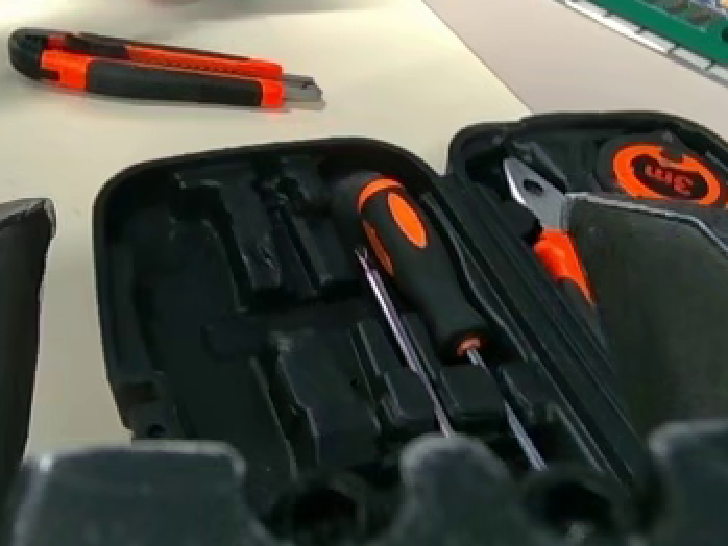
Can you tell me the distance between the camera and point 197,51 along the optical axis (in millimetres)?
391

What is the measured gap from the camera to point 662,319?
87mm

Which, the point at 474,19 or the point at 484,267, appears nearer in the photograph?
the point at 484,267

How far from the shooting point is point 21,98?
1.205 ft

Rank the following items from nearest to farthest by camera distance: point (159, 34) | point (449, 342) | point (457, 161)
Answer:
point (449, 342)
point (457, 161)
point (159, 34)

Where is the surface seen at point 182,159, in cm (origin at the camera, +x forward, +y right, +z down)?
(30.7, -6.9, -4.3)

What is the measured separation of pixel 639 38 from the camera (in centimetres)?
50.3

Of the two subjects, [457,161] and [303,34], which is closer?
[457,161]

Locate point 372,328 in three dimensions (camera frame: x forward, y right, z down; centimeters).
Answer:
(28.0, 0.2, 1.8)

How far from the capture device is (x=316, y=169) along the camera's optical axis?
329 millimetres

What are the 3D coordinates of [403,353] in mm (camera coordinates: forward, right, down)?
(275, 12, 25)

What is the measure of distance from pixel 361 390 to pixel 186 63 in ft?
0.655

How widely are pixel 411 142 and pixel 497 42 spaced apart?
12.4 cm

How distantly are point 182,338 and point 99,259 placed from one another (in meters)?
0.039

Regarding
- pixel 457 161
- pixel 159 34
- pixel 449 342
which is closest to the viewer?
pixel 449 342

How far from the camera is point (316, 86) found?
1.314ft

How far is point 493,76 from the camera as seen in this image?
1.488 feet

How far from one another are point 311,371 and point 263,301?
0.124ft

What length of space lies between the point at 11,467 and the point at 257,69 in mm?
335

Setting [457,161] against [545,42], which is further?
[545,42]

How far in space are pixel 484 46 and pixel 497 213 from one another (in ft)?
0.624

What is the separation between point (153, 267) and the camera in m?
0.287

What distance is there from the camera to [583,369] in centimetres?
27.4
